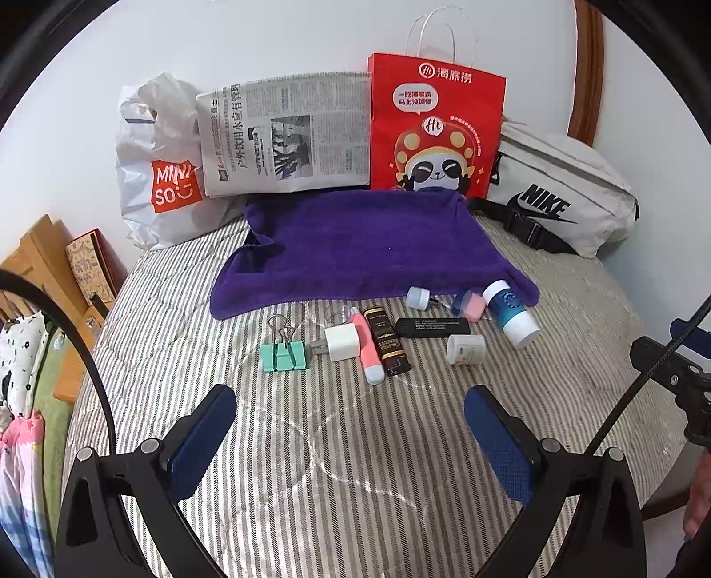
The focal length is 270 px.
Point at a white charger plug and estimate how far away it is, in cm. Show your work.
Pixel: (341, 343)
Edge pixels: (331, 327), (338, 360)
Size in pixels = sqrt((338 - 331)**2 + (360 - 327)**2) = 34 px
True size ~ 3.2 cm
Depth = focal length * true size / size in pixels = 270 * 3.2 / 34 = 25.4 cm
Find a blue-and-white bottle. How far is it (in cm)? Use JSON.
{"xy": [511, 313], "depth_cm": 25.1}
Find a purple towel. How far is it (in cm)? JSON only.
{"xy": [369, 249], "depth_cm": 36.7}
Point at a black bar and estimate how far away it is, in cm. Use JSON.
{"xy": [433, 328], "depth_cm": 26.7}
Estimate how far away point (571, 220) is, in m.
0.351
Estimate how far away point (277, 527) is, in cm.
15.0
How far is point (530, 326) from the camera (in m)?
0.236
